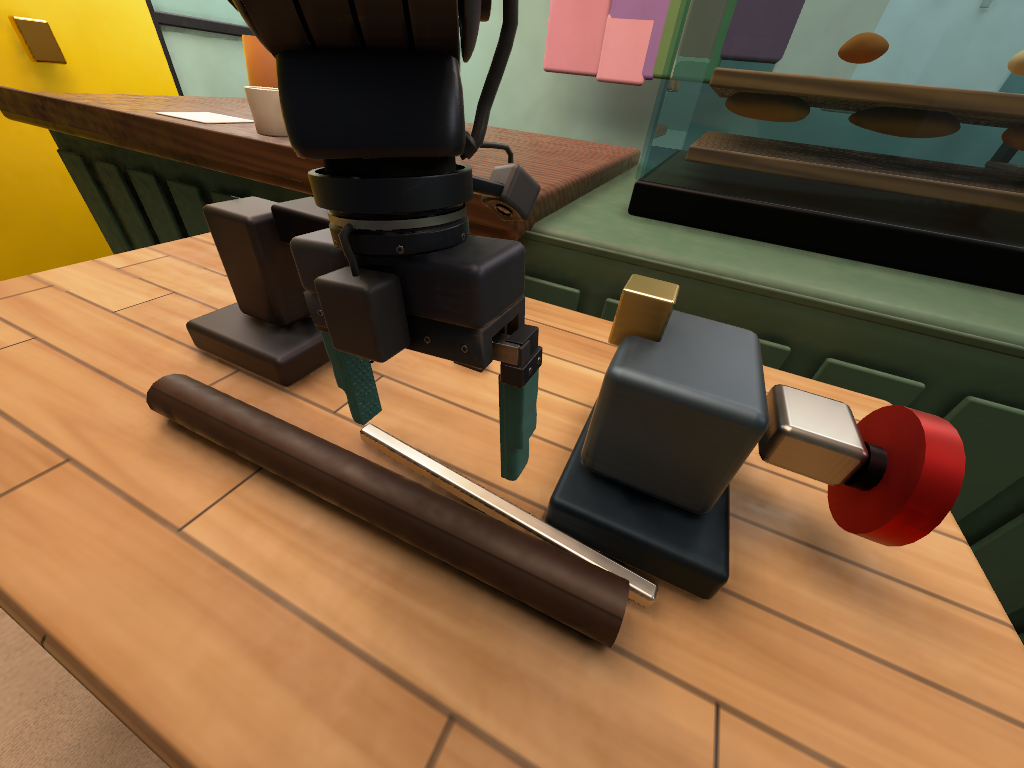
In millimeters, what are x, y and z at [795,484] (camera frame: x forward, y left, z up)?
(398, -295, -105)

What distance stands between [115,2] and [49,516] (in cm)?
253.7

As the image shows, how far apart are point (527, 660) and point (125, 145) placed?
1.44m

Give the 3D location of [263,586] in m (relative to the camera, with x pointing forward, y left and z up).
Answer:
(0.275, 0.179, -0.145)

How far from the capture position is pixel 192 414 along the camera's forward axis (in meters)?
0.35

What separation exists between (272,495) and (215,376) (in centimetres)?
20.8

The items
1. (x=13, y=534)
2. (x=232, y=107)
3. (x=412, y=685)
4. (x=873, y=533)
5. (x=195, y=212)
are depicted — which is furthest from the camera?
(x=232, y=107)

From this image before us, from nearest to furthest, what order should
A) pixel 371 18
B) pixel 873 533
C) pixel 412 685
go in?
pixel 371 18
pixel 412 685
pixel 873 533

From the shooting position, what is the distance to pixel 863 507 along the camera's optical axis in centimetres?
27.6

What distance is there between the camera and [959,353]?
541mm

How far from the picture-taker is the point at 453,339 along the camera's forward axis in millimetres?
175

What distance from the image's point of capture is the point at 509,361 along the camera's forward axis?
180 millimetres

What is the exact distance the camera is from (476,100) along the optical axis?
9.619ft

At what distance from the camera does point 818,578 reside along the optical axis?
1.046 feet

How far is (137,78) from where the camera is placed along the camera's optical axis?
1.75m

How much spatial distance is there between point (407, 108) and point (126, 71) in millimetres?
2657

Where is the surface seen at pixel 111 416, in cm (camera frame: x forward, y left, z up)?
(38.6, 40.3, -3.3)

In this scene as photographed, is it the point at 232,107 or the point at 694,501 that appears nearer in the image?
the point at 694,501

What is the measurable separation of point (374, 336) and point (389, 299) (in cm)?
1.7

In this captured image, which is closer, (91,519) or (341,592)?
(341,592)

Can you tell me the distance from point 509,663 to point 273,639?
6.12 inches

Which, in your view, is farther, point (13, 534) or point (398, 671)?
point (13, 534)

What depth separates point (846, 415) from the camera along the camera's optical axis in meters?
0.30
